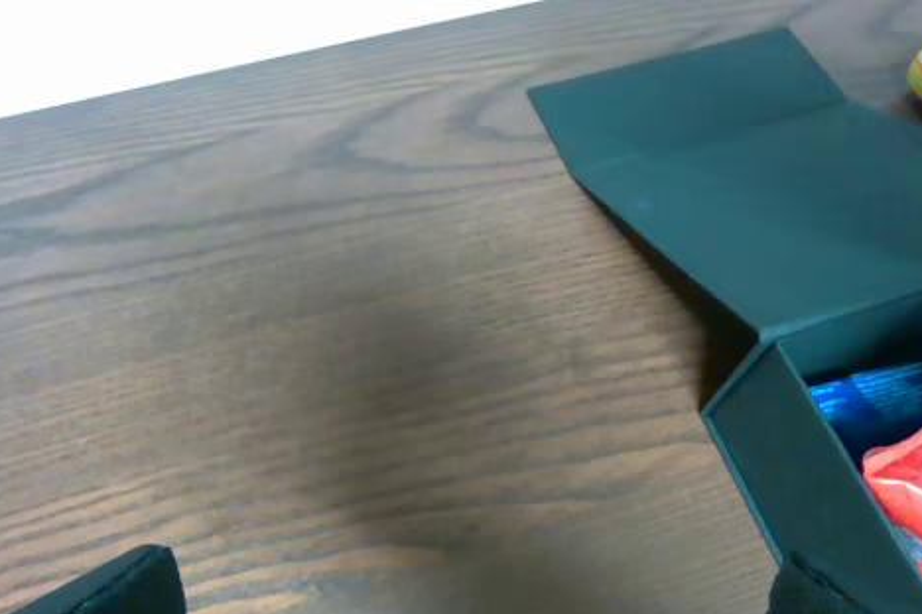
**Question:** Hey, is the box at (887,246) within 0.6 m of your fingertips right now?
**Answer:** Yes.

